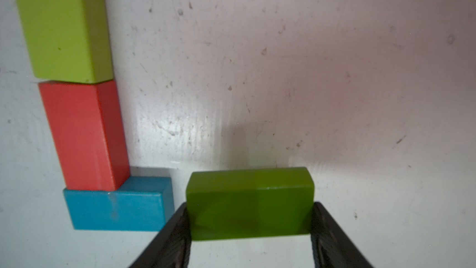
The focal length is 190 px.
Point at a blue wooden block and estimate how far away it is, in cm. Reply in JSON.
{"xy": [137, 207], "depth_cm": 11.7}
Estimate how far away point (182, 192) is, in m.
0.131
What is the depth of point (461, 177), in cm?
12.9
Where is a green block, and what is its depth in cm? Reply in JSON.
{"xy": [240, 204], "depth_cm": 8.9}
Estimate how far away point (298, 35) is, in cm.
10.2
